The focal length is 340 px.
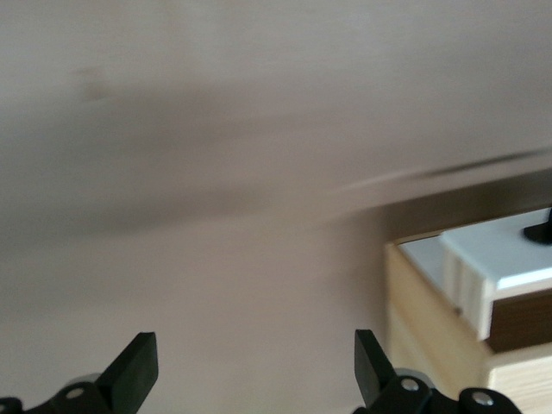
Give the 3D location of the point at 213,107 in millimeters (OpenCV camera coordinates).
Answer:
(-68, -107, 345)

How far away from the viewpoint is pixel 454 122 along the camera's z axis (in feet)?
1.263

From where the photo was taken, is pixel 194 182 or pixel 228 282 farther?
pixel 228 282

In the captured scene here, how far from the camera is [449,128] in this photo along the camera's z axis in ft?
1.273

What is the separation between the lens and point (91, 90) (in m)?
0.324

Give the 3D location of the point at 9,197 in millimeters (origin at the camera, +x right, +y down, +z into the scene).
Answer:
(-290, -14, 358)

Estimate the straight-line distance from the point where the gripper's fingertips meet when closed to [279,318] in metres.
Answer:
0.325

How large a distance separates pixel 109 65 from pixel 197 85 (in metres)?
0.083

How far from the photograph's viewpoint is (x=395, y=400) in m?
0.096

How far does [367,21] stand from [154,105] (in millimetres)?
229

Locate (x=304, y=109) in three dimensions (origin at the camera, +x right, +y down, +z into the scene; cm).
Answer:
(2.8, -10.8, 35.8)

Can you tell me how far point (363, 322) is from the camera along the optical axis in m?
0.500

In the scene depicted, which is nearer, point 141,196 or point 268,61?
point 268,61

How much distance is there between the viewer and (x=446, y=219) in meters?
0.442

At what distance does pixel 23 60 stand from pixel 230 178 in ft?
0.722

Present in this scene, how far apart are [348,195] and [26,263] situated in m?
0.392

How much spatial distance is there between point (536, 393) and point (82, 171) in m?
0.487

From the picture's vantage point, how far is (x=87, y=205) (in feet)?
1.219

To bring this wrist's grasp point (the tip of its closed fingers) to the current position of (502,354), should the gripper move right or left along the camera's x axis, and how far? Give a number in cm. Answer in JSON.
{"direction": "right", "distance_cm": 19.8}

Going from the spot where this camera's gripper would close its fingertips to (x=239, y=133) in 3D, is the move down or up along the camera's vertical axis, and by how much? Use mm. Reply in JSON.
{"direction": "up", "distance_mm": 146}

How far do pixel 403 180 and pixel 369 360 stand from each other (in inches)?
12.77

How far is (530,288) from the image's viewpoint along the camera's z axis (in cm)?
25.4

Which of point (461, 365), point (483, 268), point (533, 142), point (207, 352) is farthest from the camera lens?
point (207, 352)

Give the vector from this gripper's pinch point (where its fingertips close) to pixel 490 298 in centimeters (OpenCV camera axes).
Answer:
(17.7, 0.7, 9.6)

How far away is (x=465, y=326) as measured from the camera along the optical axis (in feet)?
0.983

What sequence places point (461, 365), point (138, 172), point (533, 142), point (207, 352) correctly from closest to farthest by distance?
point (461, 365) → point (138, 172) → point (533, 142) → point (207, 352)

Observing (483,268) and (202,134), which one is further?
(202,134)
